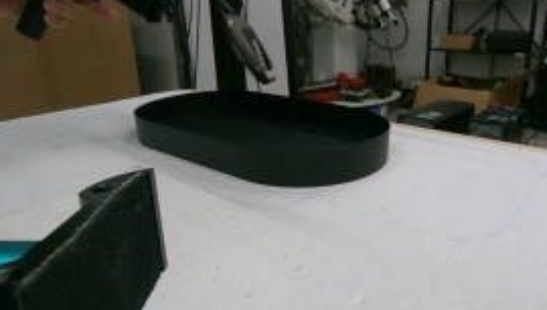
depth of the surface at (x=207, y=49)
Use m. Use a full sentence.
The surface at (x=207, y=49) sits 1.502 m from the camera.
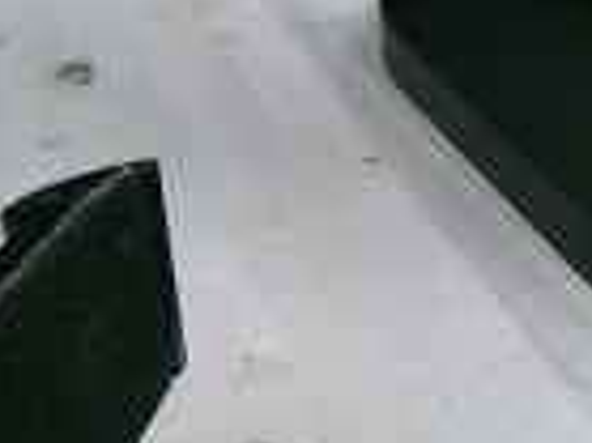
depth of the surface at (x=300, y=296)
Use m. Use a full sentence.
The surface at (x=300, y=296) sits 0.343 m from the camera.
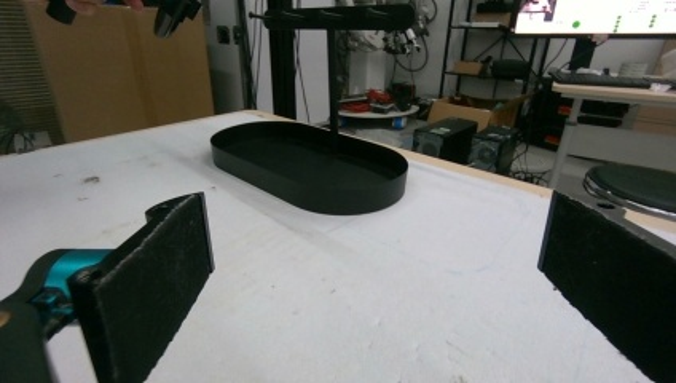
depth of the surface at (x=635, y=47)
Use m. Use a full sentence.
The surface at (x=635, y=47) sits 2.291 m from the camera.
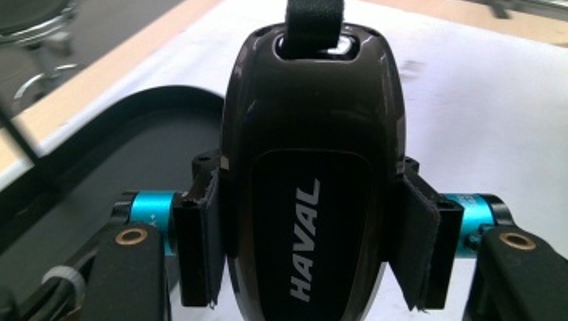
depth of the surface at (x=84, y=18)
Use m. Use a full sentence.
The surface at (x=84, y=18) sits 1.755 m from the camera.
